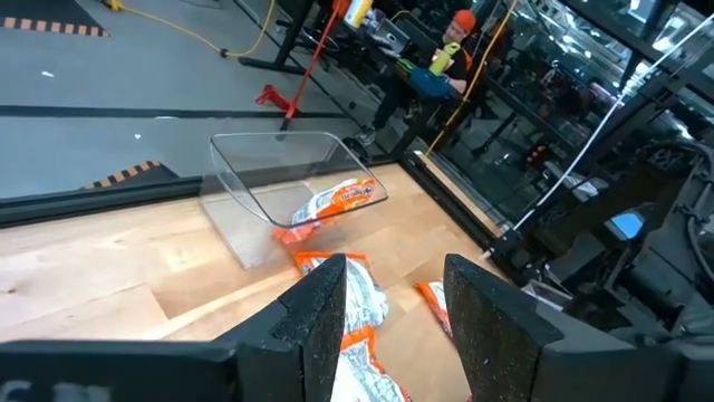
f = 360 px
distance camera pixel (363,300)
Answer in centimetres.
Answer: Close to 44.8 cm.
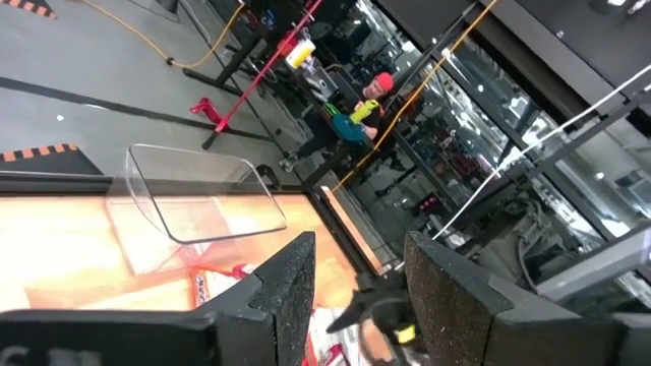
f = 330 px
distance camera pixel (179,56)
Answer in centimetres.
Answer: Close to 274.1 cm.
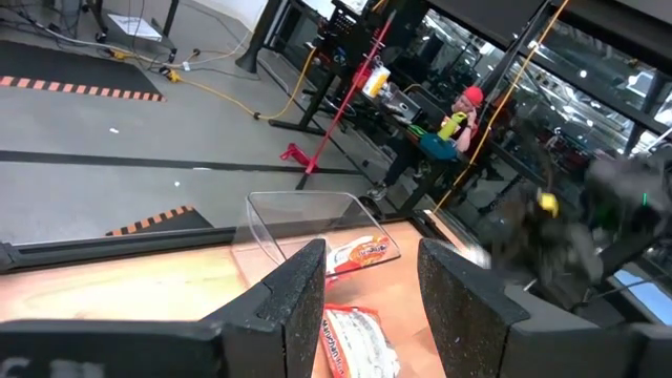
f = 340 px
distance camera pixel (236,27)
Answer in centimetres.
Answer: Close to 385.2 cm.
